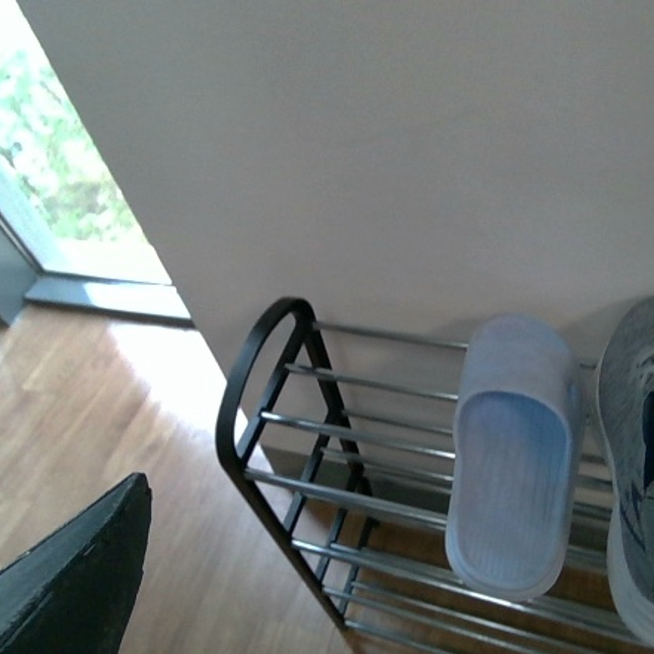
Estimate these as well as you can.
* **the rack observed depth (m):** 0.54
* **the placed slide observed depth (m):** 0.45
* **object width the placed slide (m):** 0.09
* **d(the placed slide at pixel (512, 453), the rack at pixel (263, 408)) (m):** 0.22
